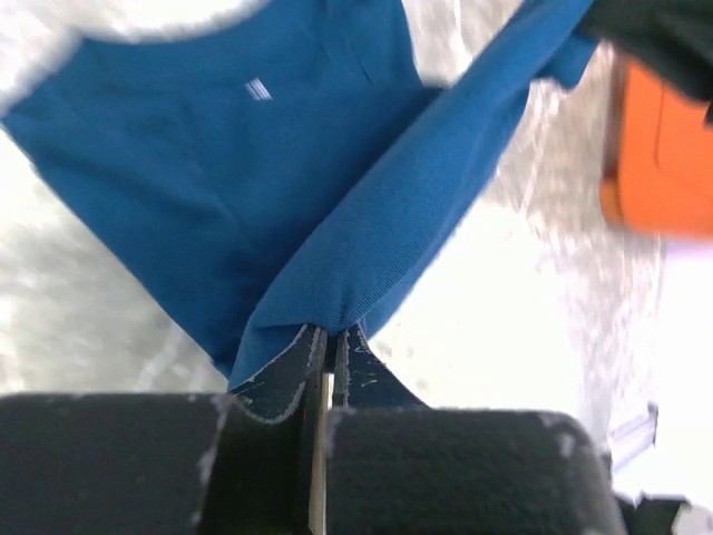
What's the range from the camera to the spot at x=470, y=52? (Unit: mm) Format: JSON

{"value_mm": 366}

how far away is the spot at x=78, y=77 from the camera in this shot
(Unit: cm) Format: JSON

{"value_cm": 20.6}

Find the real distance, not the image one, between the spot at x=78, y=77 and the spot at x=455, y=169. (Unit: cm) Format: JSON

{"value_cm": 18.4}

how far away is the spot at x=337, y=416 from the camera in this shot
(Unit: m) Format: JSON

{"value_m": 0.033}

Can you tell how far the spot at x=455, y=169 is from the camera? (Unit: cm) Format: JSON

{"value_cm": 15.9}

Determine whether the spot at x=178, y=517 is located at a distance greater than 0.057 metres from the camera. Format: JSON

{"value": false}

